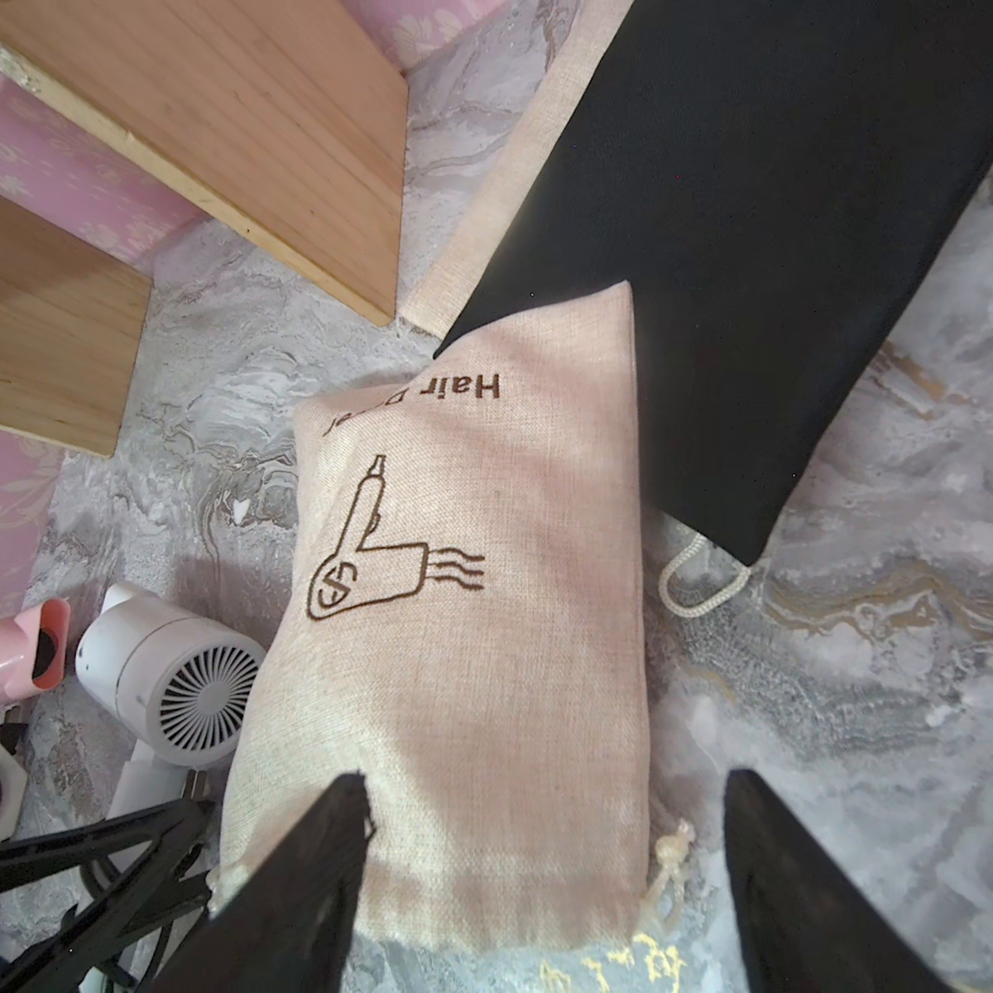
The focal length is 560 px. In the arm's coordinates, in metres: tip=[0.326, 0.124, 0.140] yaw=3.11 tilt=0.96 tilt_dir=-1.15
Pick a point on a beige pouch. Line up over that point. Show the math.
Beige pouch: pixel (450, 673)
Spot straight below the gripper: (730, 760)
Offset right in the image ≈ -0.061 m
Offset up in the image ≈ 0.024 m
Image right, in the arm's axes = (cos(yaw), sin(yaw)) = (cos(3.11), sin(3.11)) = (-1.000, 0.032)
Image up, in the arm's axes = (-sin(yaw), cos(yaw)) = (-0.032, -1.000)
Move = offset right × image right + offset up × image up = -0.061 × (-1.000, 0.032) + 0.024 × (-0.032, -1.000) = (0.060, -0.026) m
Target = tip + move = (0.326, 0.124) + (0.060, -0.026) = (0.386, 0.098) m
Distance to move = √(0.060² + (-0.026)²) = 0.065 m
Already lined up (within 0.02 m)? 0.065 ≥ 0.02, so no
